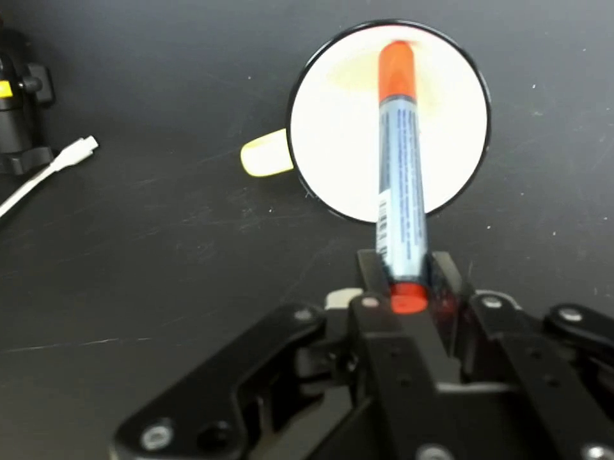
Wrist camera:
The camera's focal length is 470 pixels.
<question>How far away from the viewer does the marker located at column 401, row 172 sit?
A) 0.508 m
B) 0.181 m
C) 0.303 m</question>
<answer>B)</answer>
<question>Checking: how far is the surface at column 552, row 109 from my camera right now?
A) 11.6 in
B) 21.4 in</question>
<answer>A)</answer>
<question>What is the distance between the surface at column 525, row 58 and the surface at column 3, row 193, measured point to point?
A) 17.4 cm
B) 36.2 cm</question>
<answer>B)</answer>
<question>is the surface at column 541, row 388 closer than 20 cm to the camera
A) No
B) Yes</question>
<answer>B)</answer>
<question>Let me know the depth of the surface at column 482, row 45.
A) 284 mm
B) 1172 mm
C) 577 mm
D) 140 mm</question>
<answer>A)</answer>
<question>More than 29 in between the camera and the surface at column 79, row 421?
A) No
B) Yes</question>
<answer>A)</answer>
